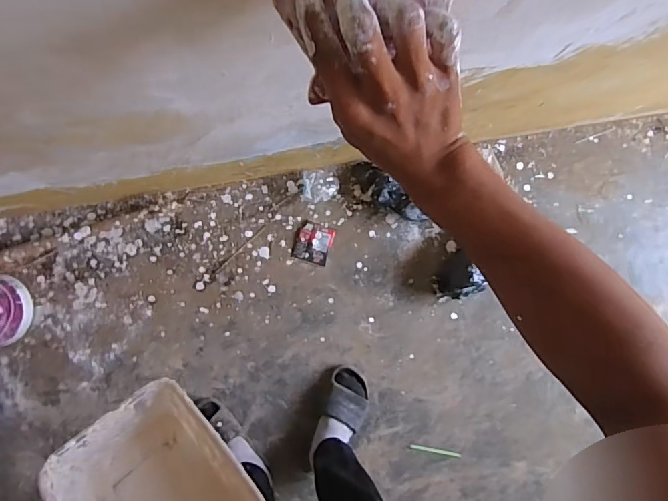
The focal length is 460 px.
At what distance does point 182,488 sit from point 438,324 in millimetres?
871

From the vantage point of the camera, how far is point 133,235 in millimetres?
1101

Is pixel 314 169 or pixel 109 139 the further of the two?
pixel 314 169

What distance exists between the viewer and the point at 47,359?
1.07 metres

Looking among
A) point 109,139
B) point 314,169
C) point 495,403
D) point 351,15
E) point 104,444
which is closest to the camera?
point 351,15

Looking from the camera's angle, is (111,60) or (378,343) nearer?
(111,60)

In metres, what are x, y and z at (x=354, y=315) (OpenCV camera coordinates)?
(0.049, 0.160, 1.143)

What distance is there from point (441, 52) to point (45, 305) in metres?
1.12

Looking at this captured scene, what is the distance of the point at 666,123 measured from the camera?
1.18 m

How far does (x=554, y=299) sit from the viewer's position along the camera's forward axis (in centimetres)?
32.2

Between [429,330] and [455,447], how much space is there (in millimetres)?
290

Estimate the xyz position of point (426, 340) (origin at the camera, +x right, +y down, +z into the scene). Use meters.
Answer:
(0.229, 0.224, 1.169)

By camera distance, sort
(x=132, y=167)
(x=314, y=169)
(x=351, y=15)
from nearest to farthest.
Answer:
1. (x=351, y=15)
2. (x=132, y=167)
3. (x=314, y=169)

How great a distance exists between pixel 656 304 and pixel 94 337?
1.37 meters

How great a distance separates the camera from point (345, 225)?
1143mm

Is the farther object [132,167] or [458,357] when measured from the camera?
[458,357]

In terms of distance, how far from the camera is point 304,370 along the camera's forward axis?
113.5 centimetres

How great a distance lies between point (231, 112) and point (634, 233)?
1043 mm

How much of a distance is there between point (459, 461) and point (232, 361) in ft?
1.99

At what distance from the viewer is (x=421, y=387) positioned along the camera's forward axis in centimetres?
115.5

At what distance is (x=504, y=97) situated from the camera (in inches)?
30.10

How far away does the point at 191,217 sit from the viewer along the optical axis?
3.636ft

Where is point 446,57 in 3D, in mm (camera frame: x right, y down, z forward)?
(72, -124, 299)
